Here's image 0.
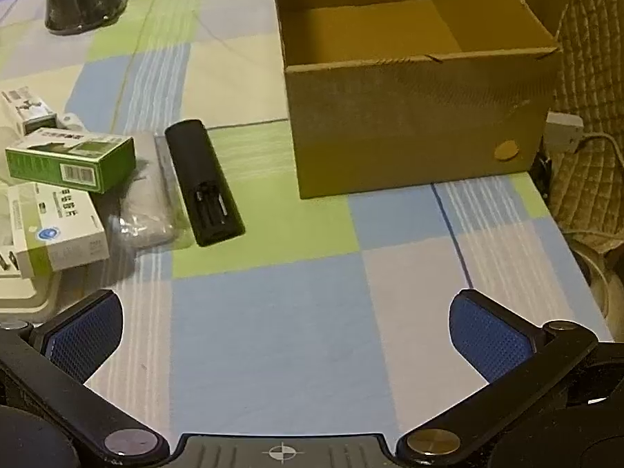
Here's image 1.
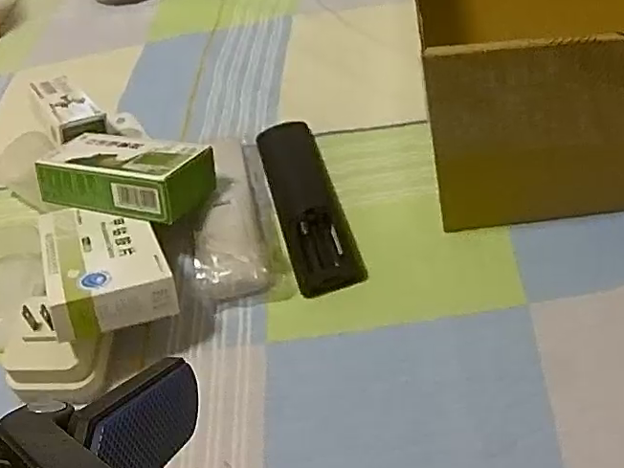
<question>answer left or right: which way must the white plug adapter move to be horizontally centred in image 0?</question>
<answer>right</answer>
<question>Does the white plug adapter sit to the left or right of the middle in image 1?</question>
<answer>left</answer>
